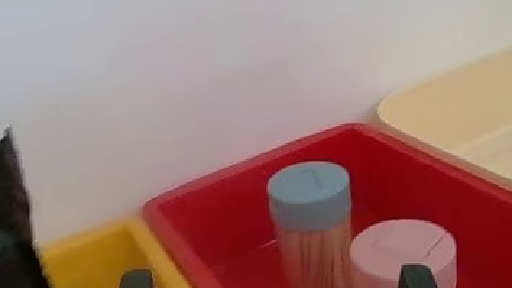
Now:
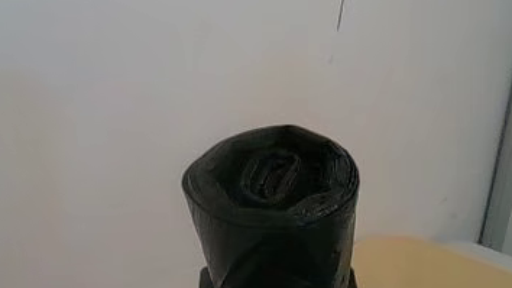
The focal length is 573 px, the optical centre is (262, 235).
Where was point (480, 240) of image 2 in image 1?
out of view
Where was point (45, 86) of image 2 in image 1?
out of view
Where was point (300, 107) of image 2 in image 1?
out of view
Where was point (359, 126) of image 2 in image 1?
out of view
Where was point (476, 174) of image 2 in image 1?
out of view
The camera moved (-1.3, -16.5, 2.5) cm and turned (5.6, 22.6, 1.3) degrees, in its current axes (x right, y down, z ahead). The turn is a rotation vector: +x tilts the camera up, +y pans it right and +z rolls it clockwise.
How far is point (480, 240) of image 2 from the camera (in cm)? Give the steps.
Same point in image 1: out of view, so can't triangulate
Depth by eye ≈ 88.2 cm
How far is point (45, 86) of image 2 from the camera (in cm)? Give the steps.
Same point in image 1: out of view, so can't triangulate
Depth by eye ≈ 30.4 cm
